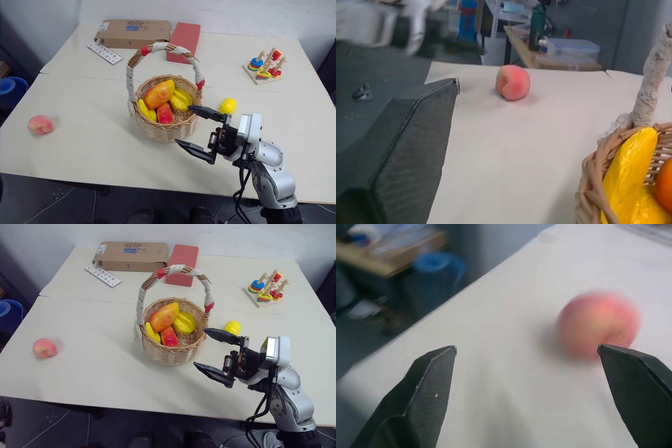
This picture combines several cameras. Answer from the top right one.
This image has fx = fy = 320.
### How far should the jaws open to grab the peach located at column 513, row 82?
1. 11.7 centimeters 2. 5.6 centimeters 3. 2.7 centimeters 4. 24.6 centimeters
2.

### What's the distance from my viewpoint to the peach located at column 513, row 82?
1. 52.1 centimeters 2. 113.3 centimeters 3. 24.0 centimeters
1.

